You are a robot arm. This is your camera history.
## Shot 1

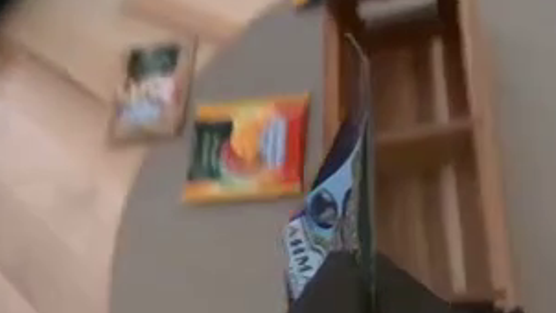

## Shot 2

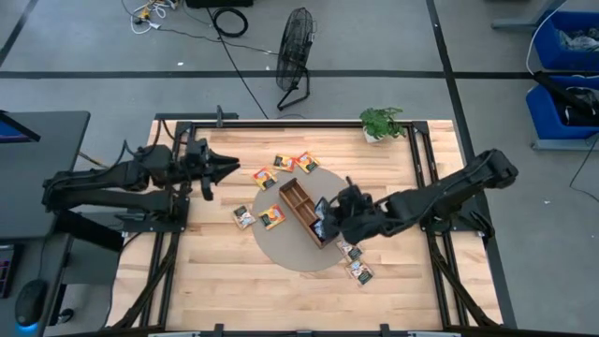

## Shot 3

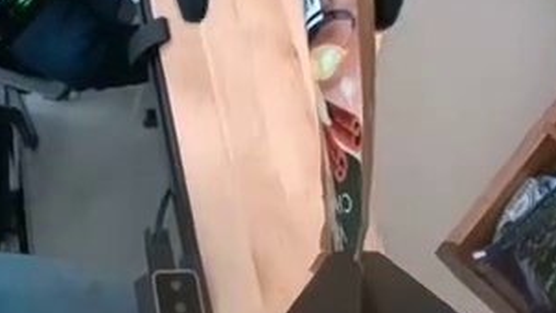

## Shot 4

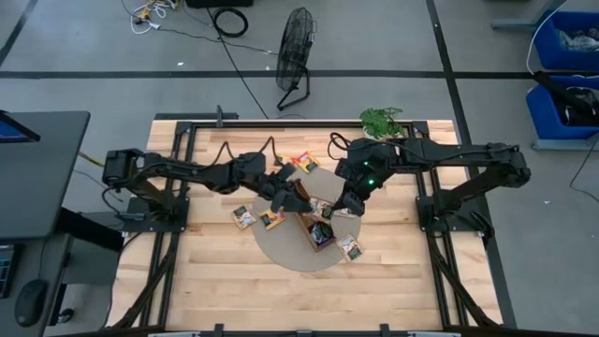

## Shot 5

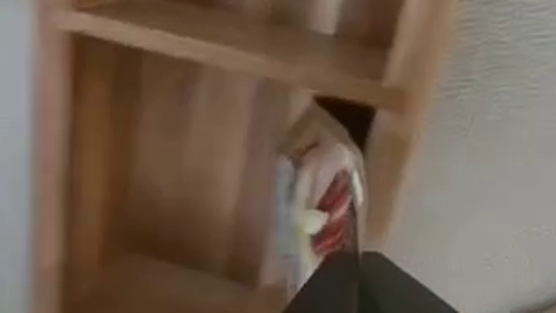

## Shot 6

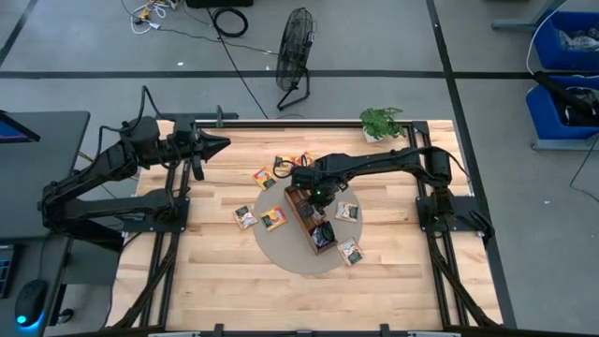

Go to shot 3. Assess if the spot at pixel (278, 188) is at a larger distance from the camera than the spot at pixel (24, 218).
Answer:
Nope
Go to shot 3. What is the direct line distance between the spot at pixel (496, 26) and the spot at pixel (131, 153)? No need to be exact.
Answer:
About 164cm
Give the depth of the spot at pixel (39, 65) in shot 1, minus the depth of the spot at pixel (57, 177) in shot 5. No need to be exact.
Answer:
35cm
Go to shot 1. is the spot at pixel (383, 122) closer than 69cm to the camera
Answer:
Yep
